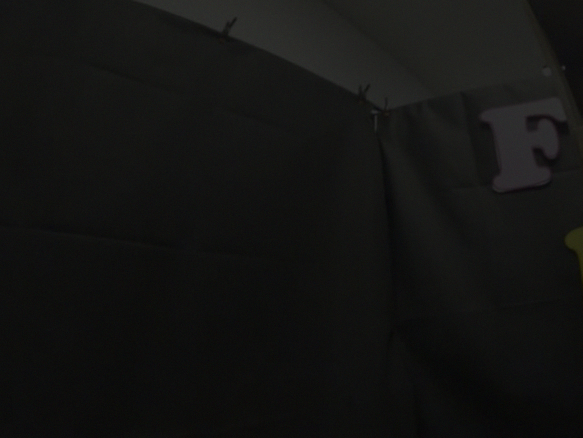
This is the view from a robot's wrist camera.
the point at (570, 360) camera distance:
573 millimeters
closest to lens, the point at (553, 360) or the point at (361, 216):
the point at (553, 360)
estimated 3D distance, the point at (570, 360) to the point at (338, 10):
1671 millimeters
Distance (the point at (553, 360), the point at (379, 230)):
497 millimeters
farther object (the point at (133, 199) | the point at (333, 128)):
the point at (333, 128)
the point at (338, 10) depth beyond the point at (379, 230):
634 millimeters
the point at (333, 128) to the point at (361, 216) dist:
258 millimeters
